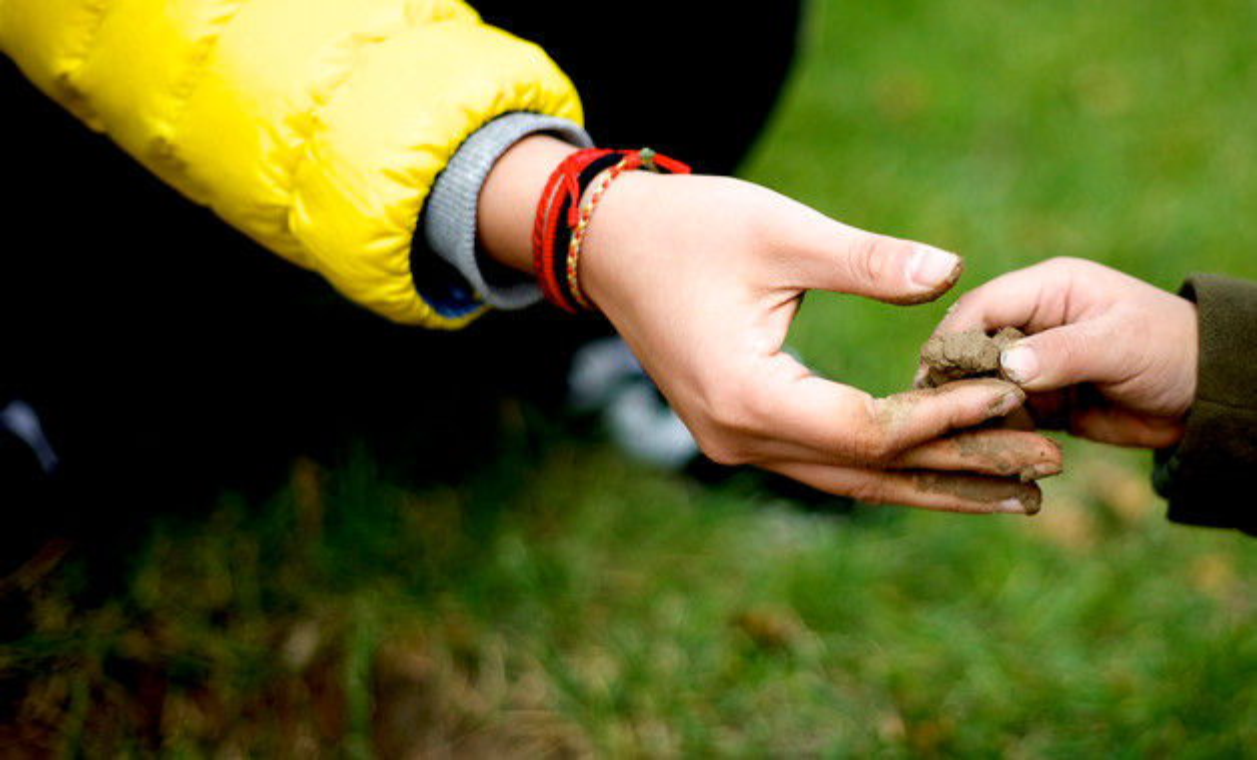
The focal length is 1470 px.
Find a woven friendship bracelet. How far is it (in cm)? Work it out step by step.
Position in the image: (575, 221)
Opposite edges: (541, 291), (617, 151)
Apparent size = √((617 − 541)² + (291 − 151)²) = 159 px
True size ≈ 5.3 cm
Distance from the camera = focal length × true size / apparent size = 1470 × 5.3 / 159 = 49.0 cm
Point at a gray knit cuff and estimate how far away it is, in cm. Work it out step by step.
Position in the image: (465, 197)
Opposite edges: (467, 281), (507, 115)
Apparent size = √((507 − 467)² + (281 − 115)²) = 171 px
True size ≈ 5.8 cm
Distance from the camera = focal length × true size / apparent size = 1470 × 5.8 / 171 = 49.9 cm
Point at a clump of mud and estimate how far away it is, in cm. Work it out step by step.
Position in the image: (965, 355)
Opposite edges: (925, 365), (1023, 337)
Apparent size = √((1023 − 925)² + (365 − 337)²) = 102 px
True size ≈ 3.3 cm
Distance from the camera = focal length × true size / apparent size = 1470 × 3.3 / 102 = 47.6 cm
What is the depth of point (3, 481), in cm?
53.9
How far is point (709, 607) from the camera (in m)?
0.62
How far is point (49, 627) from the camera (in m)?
0.55
